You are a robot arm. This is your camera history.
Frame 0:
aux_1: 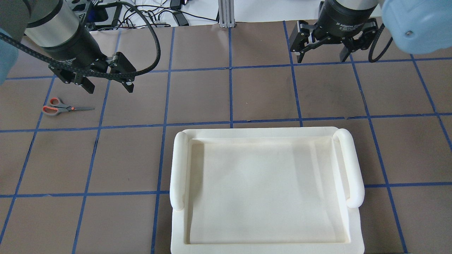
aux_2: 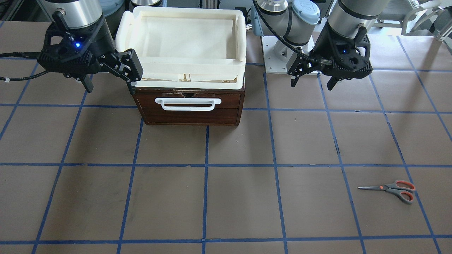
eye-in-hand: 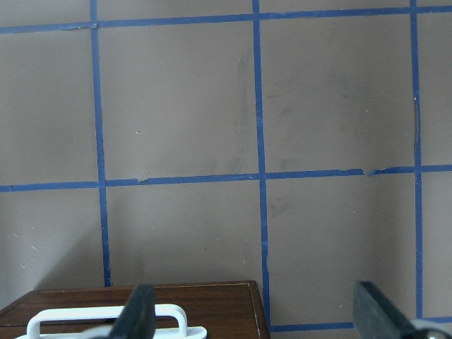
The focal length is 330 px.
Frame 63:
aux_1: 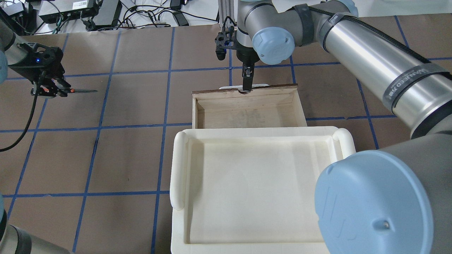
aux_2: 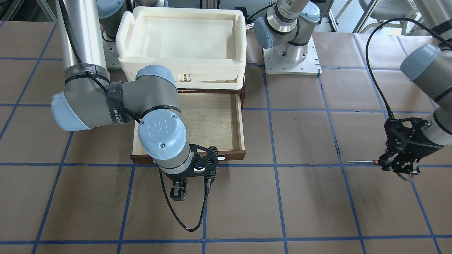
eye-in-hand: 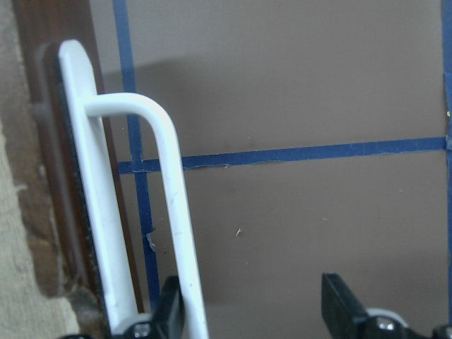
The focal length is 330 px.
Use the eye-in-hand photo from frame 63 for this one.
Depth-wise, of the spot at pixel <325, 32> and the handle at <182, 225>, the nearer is the handle at <182, 225>.
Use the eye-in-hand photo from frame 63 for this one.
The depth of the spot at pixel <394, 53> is 235 mm.
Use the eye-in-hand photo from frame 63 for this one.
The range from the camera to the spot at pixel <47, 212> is 119 mm.
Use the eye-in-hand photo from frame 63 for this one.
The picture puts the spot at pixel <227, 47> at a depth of 245 mm.
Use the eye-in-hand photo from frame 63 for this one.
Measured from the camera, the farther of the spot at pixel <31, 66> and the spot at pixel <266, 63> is the spot at pixel <266, 63>.
